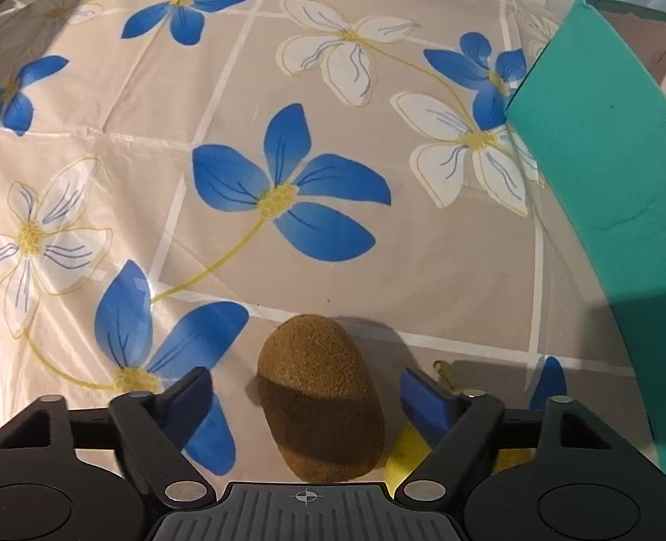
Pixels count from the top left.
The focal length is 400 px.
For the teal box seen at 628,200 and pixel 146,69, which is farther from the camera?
Pixel 146,69, it's more distant.
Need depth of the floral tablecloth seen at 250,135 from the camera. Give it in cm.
It's 21.8 cm away.
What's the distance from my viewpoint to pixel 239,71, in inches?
It's roughly 9.2 in from the lens.
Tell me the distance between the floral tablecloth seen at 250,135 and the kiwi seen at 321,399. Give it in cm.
I get 14.9 cm.
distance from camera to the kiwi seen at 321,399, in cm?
It's about 15.2 cm away.
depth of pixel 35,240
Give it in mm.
Estimated at 184 mm.
